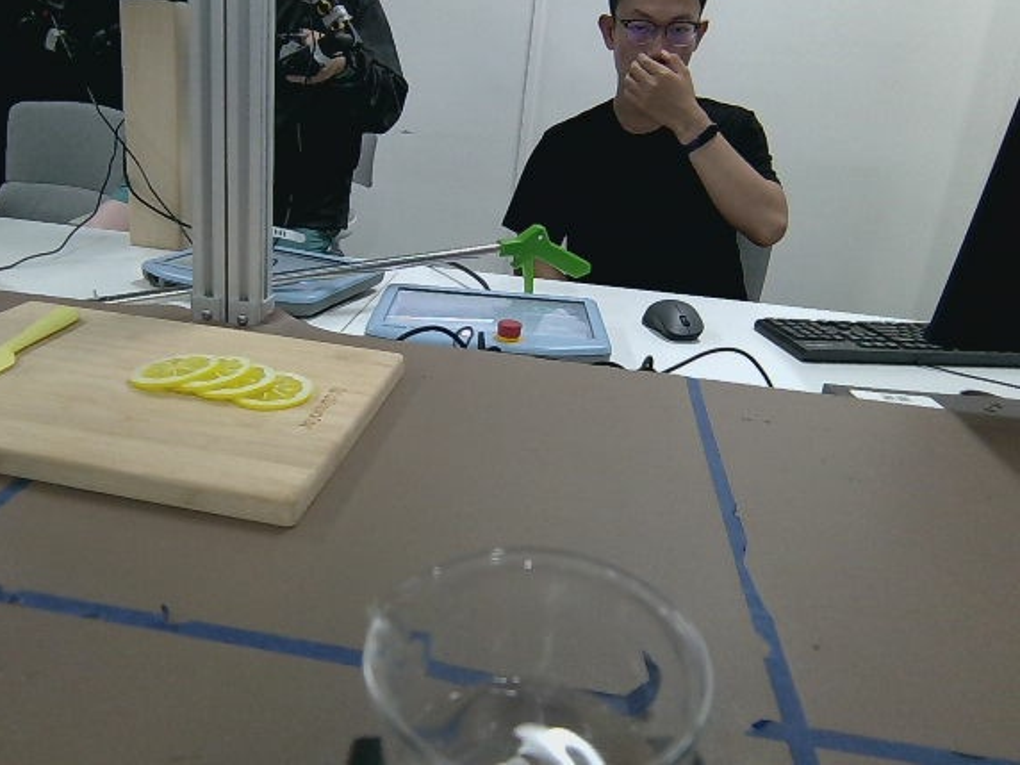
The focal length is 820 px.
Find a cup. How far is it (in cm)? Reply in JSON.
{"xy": [510, 657], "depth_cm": 34.6}
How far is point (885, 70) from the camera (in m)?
2.357
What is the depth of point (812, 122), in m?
2.430
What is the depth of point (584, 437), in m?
0.571
